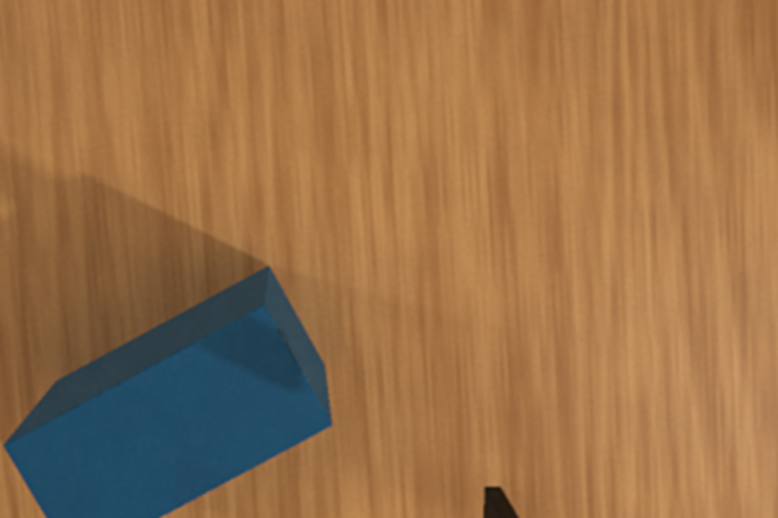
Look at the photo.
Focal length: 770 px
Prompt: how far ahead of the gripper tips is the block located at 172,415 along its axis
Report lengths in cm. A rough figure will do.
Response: 3 cm

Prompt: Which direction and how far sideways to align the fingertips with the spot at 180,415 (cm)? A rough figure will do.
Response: 1 cm left

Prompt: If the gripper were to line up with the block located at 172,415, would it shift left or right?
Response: left

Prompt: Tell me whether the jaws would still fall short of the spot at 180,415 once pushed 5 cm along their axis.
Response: no

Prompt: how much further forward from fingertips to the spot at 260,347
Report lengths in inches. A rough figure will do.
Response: 1 in

